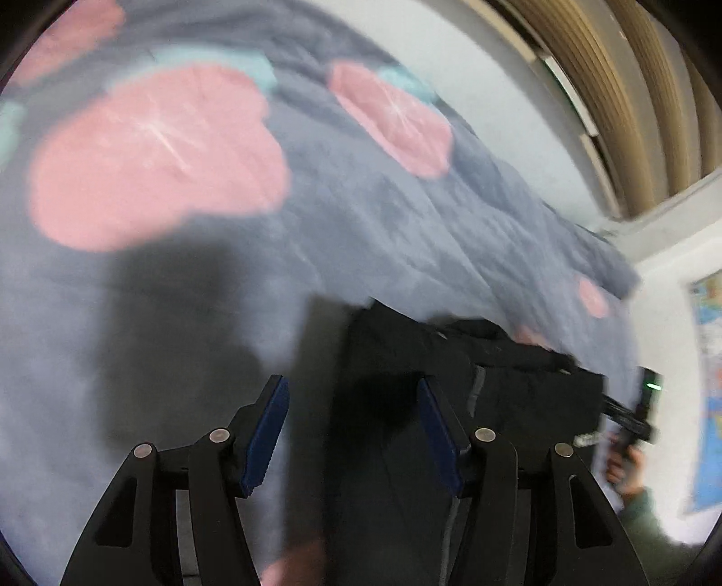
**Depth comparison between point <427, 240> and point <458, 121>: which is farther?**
point <458, 121>

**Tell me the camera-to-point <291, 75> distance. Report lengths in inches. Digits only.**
10.1

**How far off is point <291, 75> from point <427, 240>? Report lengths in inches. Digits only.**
11.1

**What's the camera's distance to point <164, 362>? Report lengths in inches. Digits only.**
5.2

